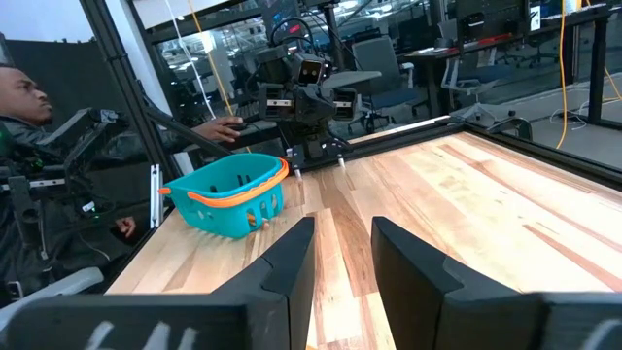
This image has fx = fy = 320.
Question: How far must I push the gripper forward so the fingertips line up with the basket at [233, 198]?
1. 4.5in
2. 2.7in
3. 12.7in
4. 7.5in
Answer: 3

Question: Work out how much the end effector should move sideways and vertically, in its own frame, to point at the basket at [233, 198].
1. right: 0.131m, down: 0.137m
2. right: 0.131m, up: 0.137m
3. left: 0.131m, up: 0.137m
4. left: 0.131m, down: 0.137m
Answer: 4

